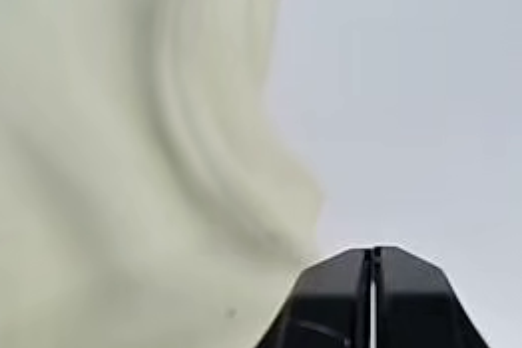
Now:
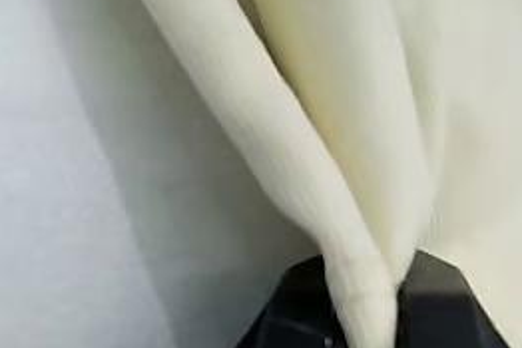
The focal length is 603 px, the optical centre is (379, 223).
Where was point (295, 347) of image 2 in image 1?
on the gripper
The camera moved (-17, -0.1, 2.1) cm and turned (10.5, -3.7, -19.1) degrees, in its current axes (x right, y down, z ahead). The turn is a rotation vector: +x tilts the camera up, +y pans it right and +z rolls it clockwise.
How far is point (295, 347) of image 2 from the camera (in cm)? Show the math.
Match in image 1: it moves with the camera, so can't triangulate
Estimated depth ≈ 6.4 cm
